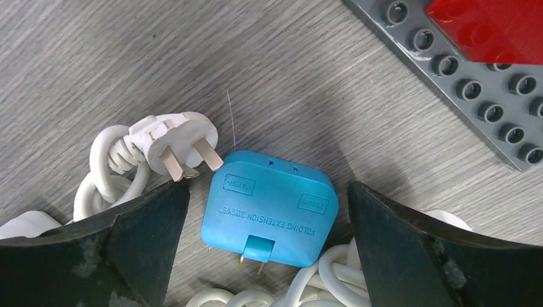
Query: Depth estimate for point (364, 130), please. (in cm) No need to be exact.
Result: 14 cm
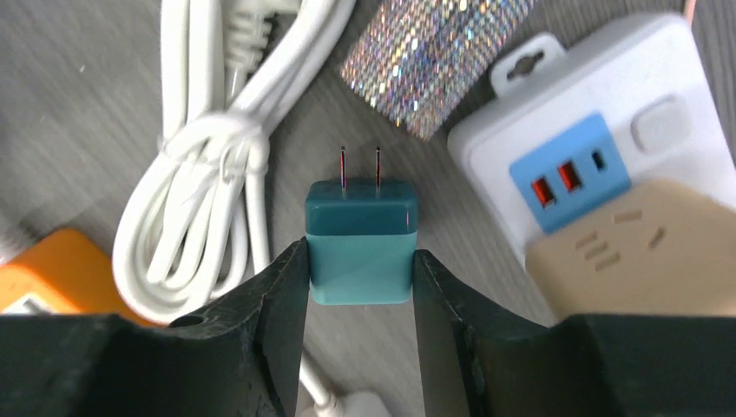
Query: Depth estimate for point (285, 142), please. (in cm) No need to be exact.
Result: 15 cm
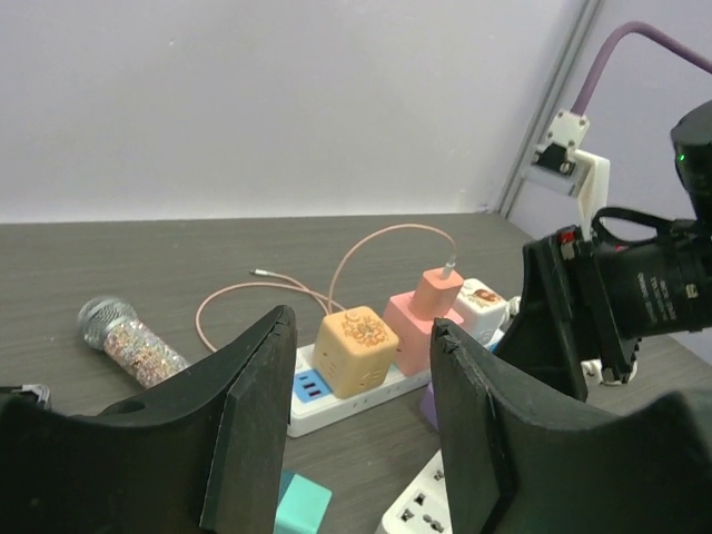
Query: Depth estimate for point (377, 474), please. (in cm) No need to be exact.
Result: 41 cm
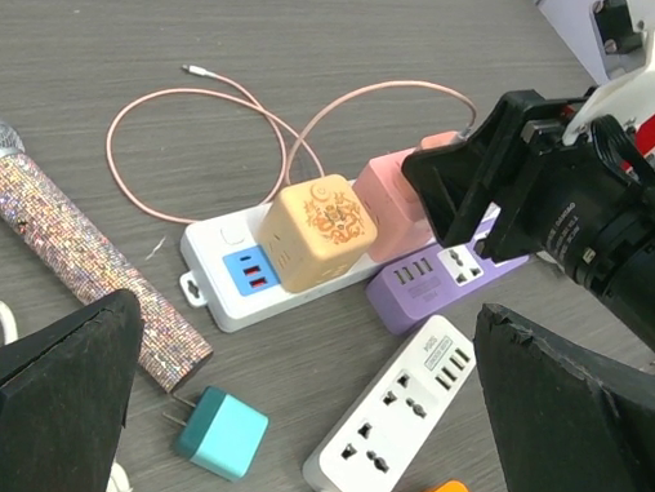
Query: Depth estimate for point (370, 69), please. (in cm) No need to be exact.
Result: 62 cm
